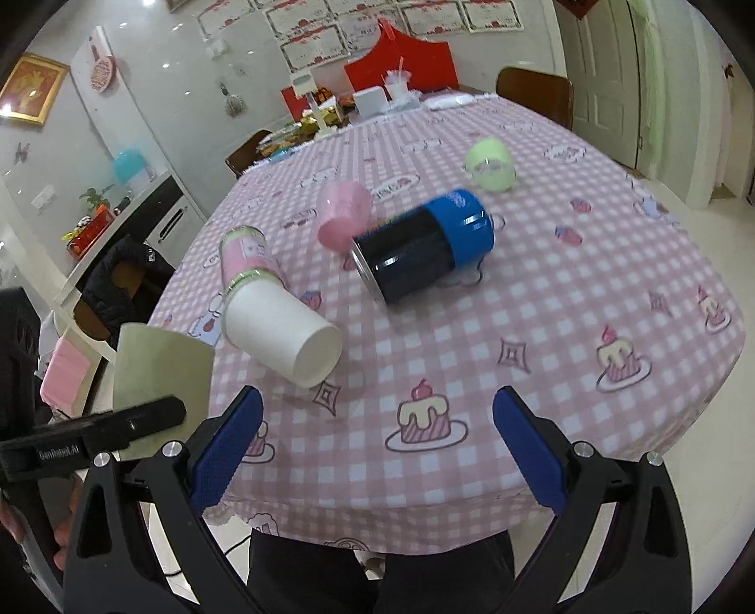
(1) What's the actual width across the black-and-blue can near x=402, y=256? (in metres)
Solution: About 0.06 m.
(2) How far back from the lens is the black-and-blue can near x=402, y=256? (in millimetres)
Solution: About 217 mm.
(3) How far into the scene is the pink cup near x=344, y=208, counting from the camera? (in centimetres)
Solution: About 30 cm.
